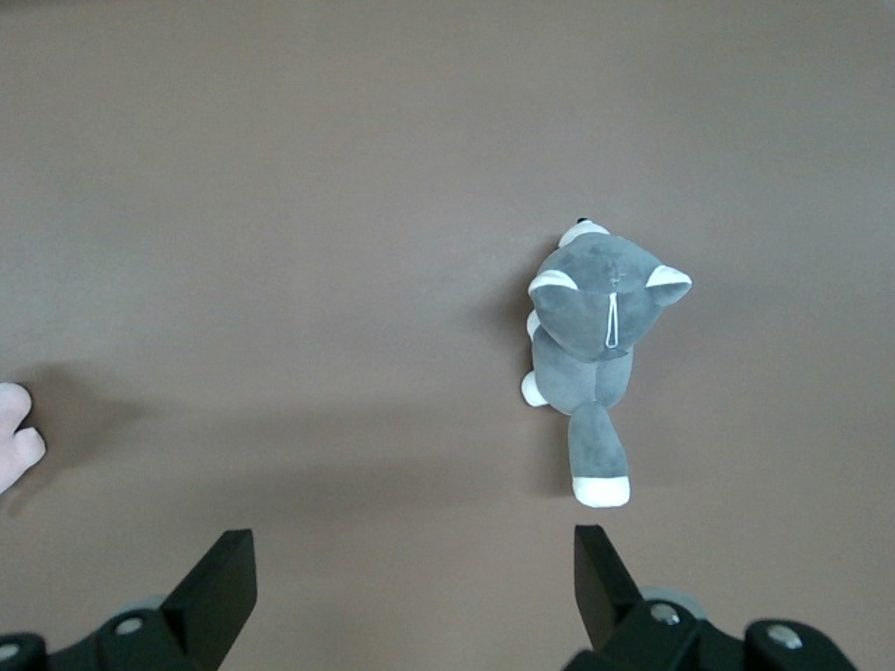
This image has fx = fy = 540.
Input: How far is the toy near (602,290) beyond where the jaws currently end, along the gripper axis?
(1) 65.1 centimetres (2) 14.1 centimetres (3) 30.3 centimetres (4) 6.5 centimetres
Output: 3
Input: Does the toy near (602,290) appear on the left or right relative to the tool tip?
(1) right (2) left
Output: 1
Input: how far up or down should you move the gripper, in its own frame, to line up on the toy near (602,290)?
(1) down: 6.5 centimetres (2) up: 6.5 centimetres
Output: 2
